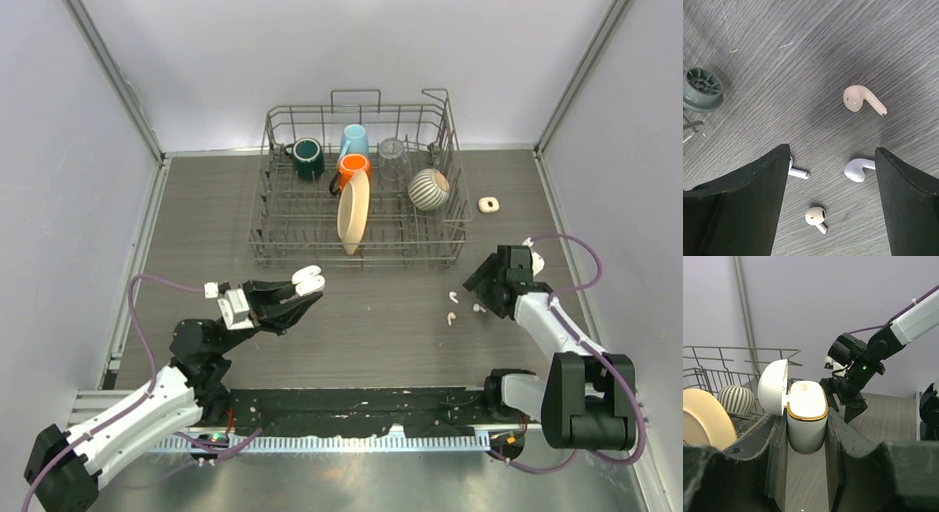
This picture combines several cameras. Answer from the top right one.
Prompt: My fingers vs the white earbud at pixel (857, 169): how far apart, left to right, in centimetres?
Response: 2.0 cm to the right

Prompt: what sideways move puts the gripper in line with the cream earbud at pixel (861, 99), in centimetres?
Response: 1.9 cm to the right

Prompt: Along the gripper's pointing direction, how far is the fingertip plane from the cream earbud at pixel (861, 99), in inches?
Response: 0.8 in

